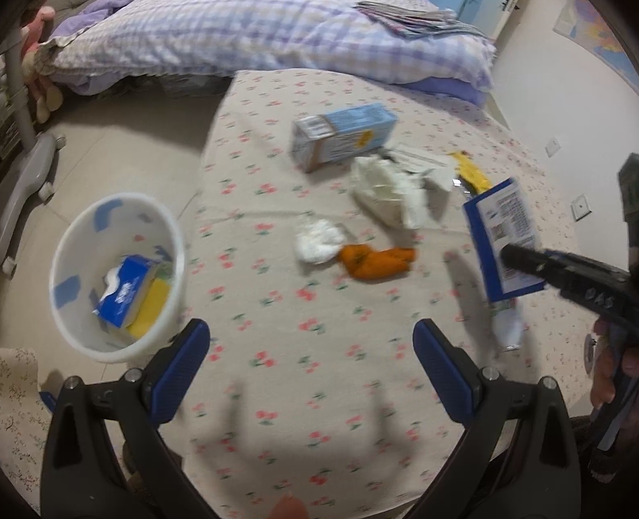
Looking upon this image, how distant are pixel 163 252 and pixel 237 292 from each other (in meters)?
0.225

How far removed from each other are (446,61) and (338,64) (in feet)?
0.625

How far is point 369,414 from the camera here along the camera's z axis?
0.167 meters

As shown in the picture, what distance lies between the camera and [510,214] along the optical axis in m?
0.151

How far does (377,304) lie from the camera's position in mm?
205

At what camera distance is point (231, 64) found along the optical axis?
0.386 metres

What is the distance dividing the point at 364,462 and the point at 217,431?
0.392 feet

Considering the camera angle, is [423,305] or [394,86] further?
[394,86]

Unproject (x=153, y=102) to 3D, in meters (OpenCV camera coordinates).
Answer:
(-0.651, -0.616, 0.676)

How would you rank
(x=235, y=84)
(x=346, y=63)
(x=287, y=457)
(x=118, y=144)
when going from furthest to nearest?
(x=118, y=144) > (x=346, y=63) > (x=235, y=84) > (x=287, y=457)

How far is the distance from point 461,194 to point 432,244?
0.106 metres

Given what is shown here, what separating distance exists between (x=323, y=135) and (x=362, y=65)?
0.267 meters

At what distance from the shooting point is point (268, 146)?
25.5cm

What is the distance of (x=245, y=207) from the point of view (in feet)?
0.737

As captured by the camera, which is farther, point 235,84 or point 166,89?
point 166,89

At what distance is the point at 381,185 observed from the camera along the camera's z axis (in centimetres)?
21.1

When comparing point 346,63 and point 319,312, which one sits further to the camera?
point 346,63

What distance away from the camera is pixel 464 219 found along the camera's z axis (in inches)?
10.43

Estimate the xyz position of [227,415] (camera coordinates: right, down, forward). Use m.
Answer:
(-0.069, 0.120, 0.156)

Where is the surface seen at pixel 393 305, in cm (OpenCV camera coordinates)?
(6.4, 3.9, 20.7)

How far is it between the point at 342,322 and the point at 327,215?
98 millimetres

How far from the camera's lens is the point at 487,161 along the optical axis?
33.3cm

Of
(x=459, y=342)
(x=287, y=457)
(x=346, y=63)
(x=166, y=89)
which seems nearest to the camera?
(x=287, y=457)
